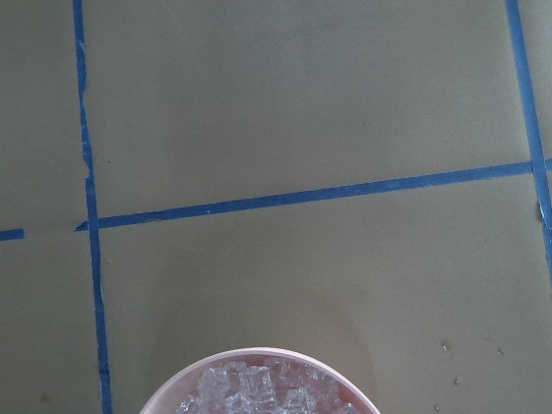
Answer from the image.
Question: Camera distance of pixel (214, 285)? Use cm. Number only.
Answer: 41.8

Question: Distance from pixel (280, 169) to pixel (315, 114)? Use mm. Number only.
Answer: 59

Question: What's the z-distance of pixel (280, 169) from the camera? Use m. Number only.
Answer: 0.418

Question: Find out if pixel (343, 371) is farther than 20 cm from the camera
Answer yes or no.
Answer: yes

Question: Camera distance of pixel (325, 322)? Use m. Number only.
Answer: 0.405

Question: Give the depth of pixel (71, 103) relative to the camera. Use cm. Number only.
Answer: 44.6

